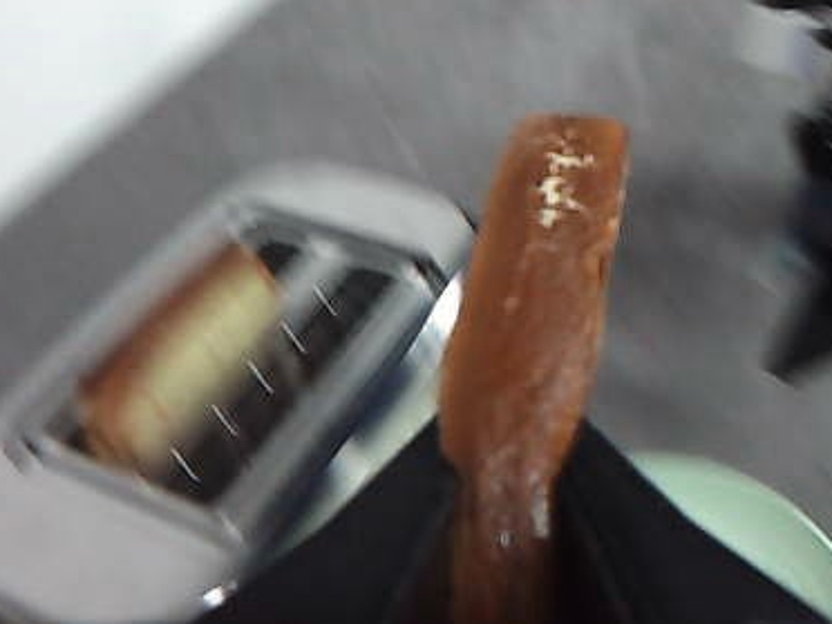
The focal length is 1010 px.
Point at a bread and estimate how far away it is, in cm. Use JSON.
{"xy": [180, 365], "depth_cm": 41.3}
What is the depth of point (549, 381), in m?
0.106
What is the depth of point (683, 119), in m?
0.815
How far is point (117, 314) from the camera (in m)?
0.466
